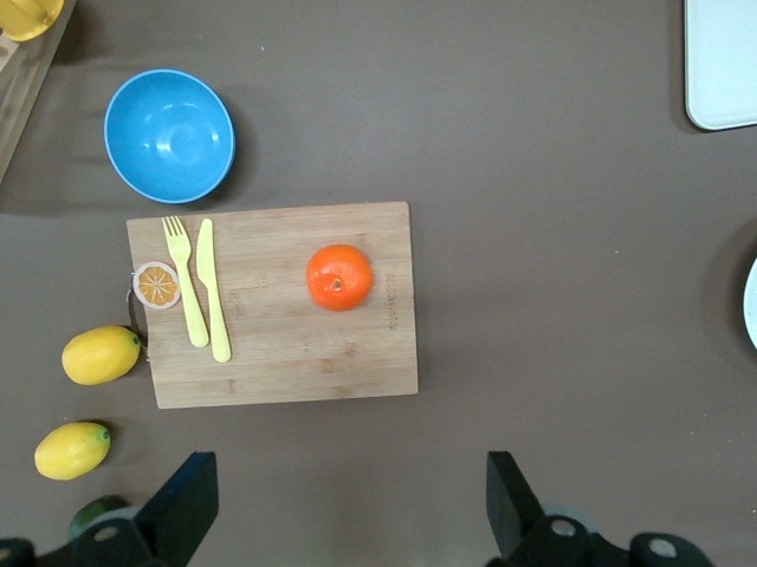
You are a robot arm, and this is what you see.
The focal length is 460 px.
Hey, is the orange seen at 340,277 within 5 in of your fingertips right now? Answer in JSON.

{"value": false}

